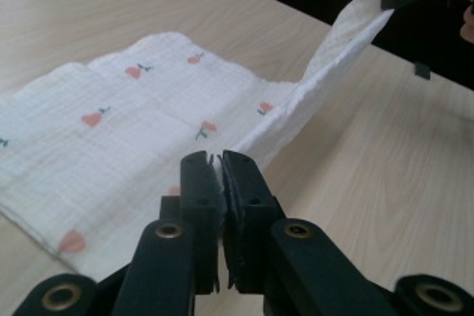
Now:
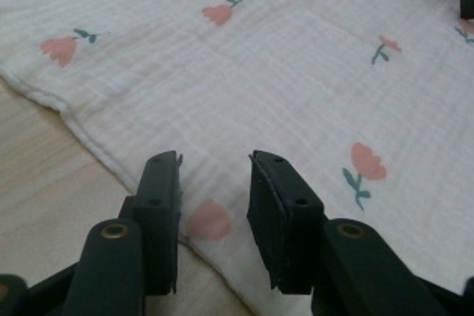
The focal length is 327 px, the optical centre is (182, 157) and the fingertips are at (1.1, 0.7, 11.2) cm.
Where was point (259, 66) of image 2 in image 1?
[116, 150]
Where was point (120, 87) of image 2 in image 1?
[22, 172]
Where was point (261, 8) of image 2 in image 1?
[121, 112]
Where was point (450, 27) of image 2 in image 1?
[254, 110]
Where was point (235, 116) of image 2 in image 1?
[95, 182]
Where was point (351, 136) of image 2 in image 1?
[171, 184]
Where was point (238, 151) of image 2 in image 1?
[94, 202]
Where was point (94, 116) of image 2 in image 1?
[3, 191]
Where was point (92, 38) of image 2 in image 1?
[5, 143]
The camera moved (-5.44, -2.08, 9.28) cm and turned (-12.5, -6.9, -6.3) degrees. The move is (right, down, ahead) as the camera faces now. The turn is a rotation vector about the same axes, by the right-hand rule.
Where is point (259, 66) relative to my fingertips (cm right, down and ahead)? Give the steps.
Same point in image 1: (116, 150)
Lens distortion: small
With the camera's turn undone = (116, 150) rotated by (12.5, 6.9, 6.3) degrees = (160, 73)
Parallax in x = 160 - 259 = -99 px
Pixels from centre = 160 - 182 = -22 px
Depth = (focal length × move right - pixels from centre × move ahead) / parallax = (327 × (-5.44) - (-22) × 9.28) / (-99) = (-1778.88 - (-204.16)) / (-99) = -1574.72 / (-99) = 15.9 cm
Right of the camera = (x - centre x) × depth / focal length = (259 - 182) × 15.9 / 327 = 3.7 cm
Down from the camera = (y - centre y) × depth / focal length = (66 - 157) × 15.9 / 327 = -4.4 cm
From the fingertips = (right, down, depth) - fingertips = (3.7, -4.4, 15.9) - (1.1, 0.7, 11.2) = (2.6, -5.1, 4.7) cm
Would closing now pinch that exact spot? no
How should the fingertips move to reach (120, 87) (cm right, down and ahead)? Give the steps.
Same point in image 1: (22, 172)
Lens distortion: small
With the camera's turn undone = (22, 172) rotated by (12.5, 6.9, 6.3) degrees = (69, 86)
Parallax in x = 69 - 120 = -51 px
Pixels from centre = 69 - 182 = -113 px
Depth = (focal length × move right - pixels from centre × move ahead) / parallax = (327 × (-5.44) - (-113) × 9.28) / (-51) = (-1778.88 - (-1048.64)) / (-51) = -730.24 / (-51) = 14.3 cm
Right of the camera = (x - centre x) × depth / focal length = (120 - 182) × 14.3 / 327 = -2.7 cm
Down from the camera = (y - centre y) × depth / focal length = (87 - 157) × 14.3 / 327 = -3.1 cm
From the fingertips = (right, down, depth) - fingertips = (-2.7, -3.1, 14.3) - (1.1, 0.7, 11.2) = (-3.8, -3.8, 3.1) cm
Would closing now pinch that exact spot? no
